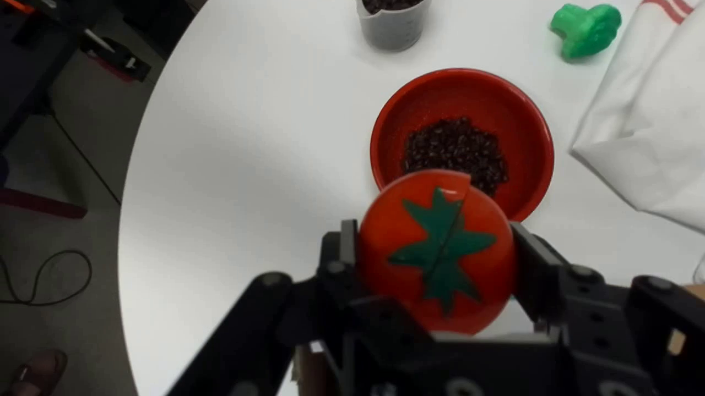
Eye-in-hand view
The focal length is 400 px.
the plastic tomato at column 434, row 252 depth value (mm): 142
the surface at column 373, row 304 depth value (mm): 99
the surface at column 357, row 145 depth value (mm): 433
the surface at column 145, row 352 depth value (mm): 411
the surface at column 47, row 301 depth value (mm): 1193
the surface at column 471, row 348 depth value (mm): 94
